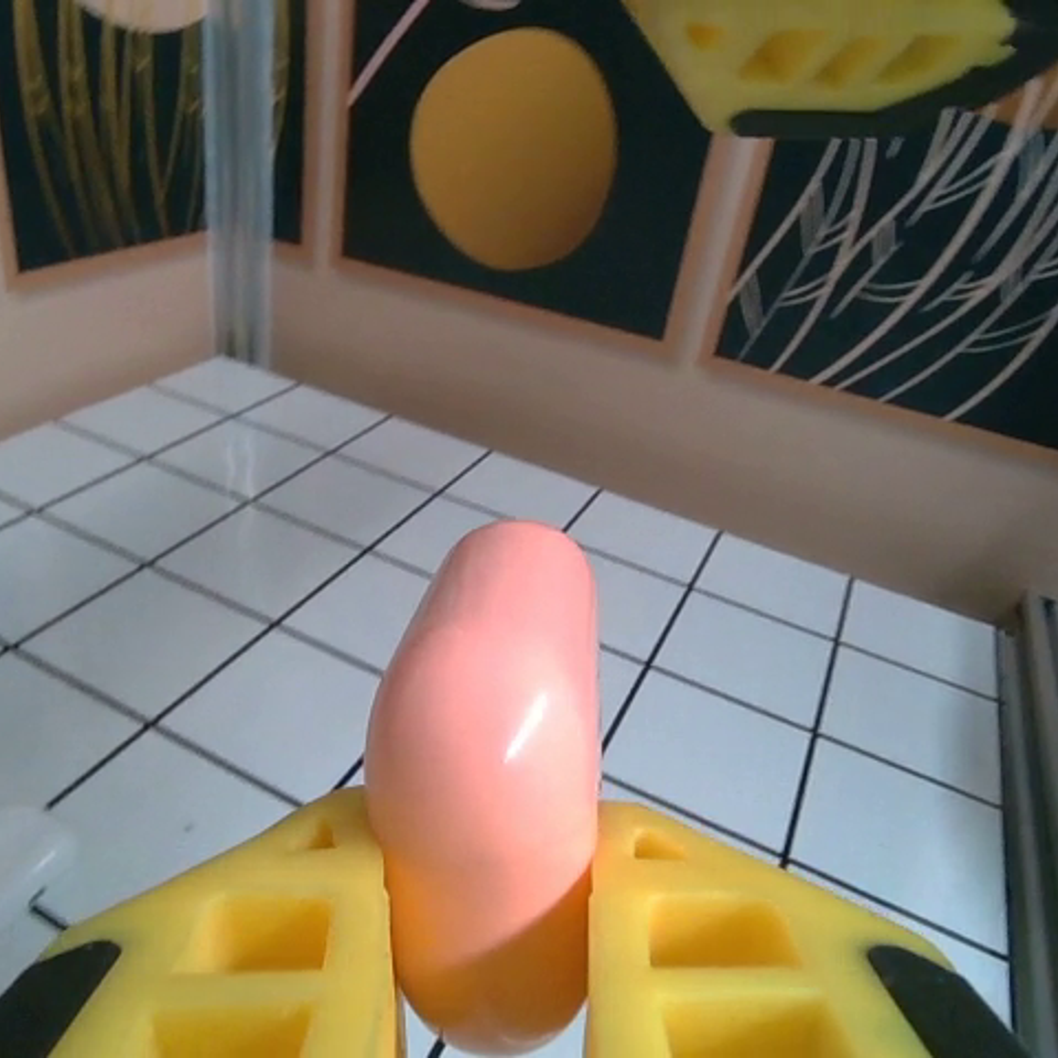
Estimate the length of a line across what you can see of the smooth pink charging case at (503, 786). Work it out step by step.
Real size: about 2.0 cm
Opposite edges: (366, 786), (598, 786)
Apparent size = 598 - 366 = 232 px
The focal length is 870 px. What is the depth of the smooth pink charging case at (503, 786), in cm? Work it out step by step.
Depth = focal length * real size / apparent size = 870 * 2.0 / 232 = 7.5 cm
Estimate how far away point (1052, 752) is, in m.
0.502
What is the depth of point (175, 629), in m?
0.497
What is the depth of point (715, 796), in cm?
44.1
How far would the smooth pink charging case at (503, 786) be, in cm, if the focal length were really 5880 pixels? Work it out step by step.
Depth = focal length * real size / apparent size = 5880 * 2.0 / 232 = 50.7 cm
